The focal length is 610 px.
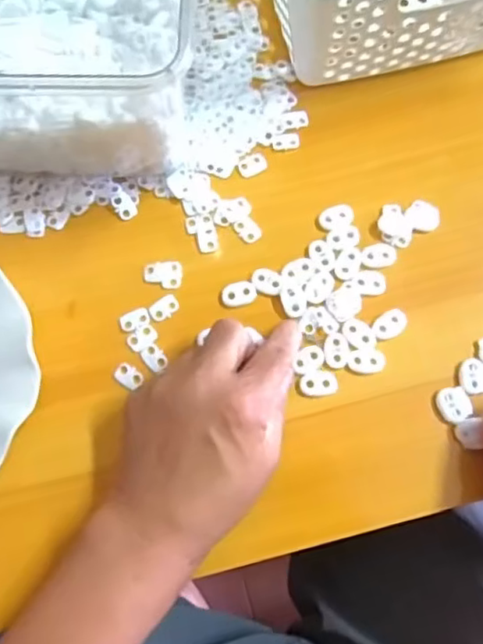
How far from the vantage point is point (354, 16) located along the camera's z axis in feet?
1.177

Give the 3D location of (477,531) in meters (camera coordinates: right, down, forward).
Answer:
(0.168, 0.149, 0.436)

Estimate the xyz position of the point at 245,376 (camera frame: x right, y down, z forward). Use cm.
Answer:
(0.2, 2.9, 32.2)

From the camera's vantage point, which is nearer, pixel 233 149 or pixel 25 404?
pixel 25 404

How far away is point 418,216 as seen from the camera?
1.330ft

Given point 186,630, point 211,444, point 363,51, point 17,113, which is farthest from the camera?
point 186,630

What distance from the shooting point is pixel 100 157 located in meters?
0.421

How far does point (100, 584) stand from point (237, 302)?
182 millimetres

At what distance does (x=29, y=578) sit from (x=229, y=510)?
0.480 feet

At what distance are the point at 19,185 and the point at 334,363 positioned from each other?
0.812ft

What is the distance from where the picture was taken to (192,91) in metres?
0.432

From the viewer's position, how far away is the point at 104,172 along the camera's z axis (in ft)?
1.391

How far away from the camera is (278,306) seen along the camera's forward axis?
40.0 centimetres

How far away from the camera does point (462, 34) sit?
0.398m

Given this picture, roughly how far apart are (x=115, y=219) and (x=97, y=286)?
4.8cm

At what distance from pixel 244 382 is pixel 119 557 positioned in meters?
0.106

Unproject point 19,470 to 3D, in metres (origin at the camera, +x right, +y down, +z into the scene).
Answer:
(-0.137, 0.092, 0.386)

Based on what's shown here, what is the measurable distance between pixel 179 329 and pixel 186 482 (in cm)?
11.5

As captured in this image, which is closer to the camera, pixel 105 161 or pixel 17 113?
pixel 17 113

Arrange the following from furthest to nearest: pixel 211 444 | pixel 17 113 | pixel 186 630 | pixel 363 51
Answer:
pixel 186 630 → pixel 363 51 → pixel 17 113 → pixel 211 444

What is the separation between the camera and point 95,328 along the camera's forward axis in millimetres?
409

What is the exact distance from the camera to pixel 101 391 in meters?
0.402

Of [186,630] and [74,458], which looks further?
[186,630]
